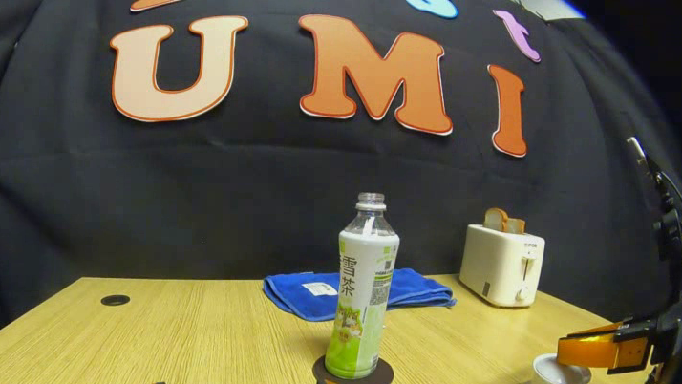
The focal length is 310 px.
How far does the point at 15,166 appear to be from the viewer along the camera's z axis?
0.413 metres

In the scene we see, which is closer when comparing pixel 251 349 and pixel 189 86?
pixel 251 349

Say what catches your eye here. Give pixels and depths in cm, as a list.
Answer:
- wooden table (200, 338): 34.0 cm

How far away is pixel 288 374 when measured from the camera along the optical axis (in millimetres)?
288

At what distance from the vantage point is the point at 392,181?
2.443 feet

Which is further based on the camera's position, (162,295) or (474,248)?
(474,248)

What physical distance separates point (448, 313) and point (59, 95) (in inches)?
40.47

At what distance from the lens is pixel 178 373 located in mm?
242

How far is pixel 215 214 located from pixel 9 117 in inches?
25.25

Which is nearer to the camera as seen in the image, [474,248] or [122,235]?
[122,235]

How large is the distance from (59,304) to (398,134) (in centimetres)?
84.6

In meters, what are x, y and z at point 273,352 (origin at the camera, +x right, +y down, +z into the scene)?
(-0.077, 0.236, 0.342)

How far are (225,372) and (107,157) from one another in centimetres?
55.7

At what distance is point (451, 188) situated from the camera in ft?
2.648

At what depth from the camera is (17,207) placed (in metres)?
0.410

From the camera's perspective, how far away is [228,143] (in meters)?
0.617

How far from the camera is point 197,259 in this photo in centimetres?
59.3

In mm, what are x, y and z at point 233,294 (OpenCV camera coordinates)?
(-209, 231, 547)
